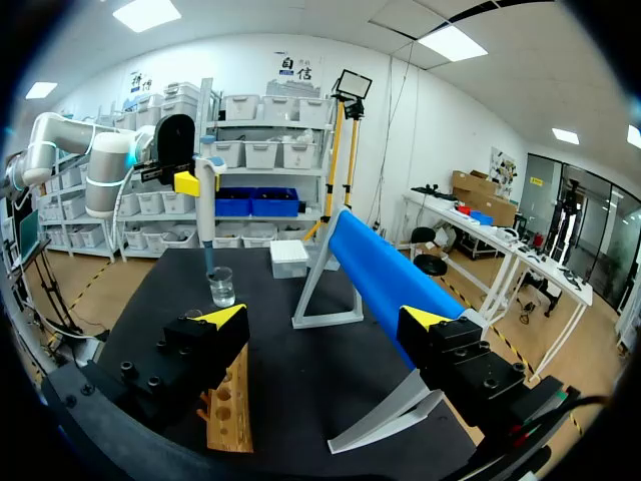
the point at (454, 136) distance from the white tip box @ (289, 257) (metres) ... 3.3
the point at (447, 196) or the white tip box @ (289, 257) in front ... white tip box @ (289, 257)
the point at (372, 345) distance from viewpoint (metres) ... 0.4
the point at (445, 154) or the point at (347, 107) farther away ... point at (445, 154)
